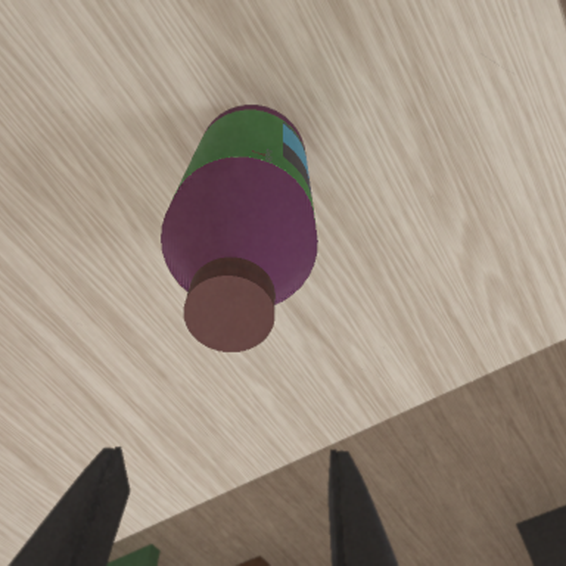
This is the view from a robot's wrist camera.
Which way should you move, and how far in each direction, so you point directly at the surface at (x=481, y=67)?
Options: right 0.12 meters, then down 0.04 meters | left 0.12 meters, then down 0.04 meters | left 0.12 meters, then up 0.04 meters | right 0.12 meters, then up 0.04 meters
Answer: right 0.12 meters, then up 0.04 meters
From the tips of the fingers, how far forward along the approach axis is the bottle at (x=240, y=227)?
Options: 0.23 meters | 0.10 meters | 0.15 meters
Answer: 0.10 meters
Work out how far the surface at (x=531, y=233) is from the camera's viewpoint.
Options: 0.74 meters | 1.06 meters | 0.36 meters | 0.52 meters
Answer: 0.36 meters
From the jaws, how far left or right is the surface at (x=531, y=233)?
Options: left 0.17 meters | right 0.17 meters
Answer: right 0.17 meters
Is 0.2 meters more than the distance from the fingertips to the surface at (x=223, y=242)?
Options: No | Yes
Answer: Yes
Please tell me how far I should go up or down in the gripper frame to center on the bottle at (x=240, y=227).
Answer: Up 0.01 meters
